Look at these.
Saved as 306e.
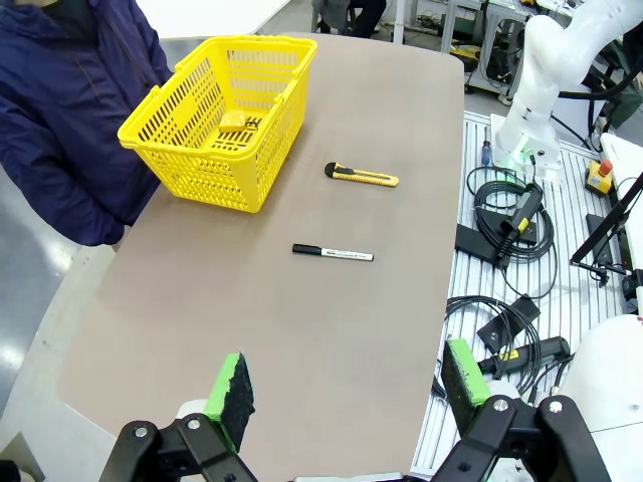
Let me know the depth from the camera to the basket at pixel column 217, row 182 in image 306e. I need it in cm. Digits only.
56.5
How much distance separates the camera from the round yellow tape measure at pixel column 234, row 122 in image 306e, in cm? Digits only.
75.8
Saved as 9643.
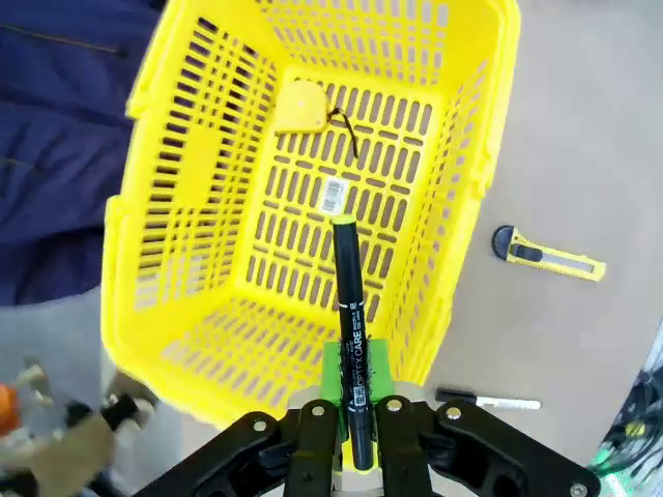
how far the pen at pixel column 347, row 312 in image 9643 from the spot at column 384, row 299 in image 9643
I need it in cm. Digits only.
28.7
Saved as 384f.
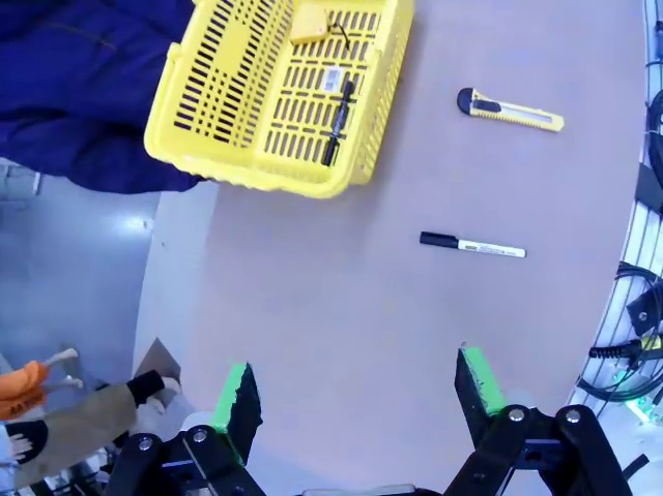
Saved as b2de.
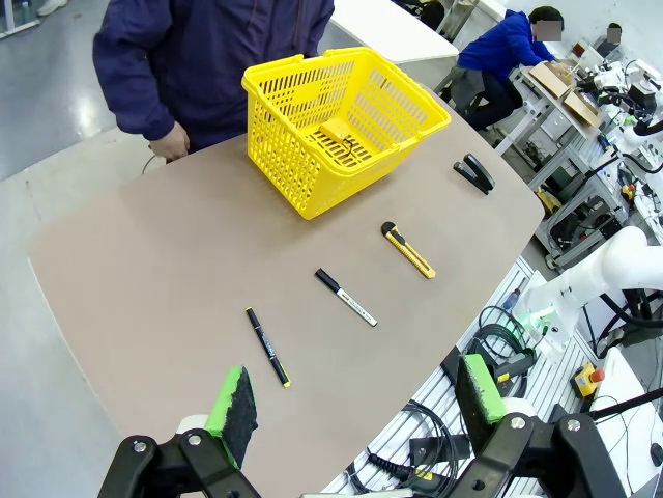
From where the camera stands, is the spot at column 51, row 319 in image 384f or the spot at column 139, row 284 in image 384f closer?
spot at column 139, row 284 in image 384f
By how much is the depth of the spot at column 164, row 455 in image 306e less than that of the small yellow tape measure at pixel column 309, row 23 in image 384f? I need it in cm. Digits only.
39.3
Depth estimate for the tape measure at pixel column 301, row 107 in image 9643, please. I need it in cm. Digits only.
38.4
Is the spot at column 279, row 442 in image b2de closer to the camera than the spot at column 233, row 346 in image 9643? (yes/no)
no
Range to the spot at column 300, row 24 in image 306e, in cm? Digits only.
273.5
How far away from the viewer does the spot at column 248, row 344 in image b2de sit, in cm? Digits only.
54.5
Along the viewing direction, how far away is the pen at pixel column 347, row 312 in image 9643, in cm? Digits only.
13.1
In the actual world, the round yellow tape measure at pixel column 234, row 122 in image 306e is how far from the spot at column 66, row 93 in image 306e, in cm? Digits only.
37.6
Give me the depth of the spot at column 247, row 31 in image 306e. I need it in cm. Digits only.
109.3
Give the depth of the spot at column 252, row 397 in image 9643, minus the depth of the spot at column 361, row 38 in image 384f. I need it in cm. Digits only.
-19.1
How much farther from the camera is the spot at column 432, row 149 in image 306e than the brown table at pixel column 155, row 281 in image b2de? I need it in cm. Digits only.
20.6
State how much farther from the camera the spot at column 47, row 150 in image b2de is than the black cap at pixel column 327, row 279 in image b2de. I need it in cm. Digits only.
78.8
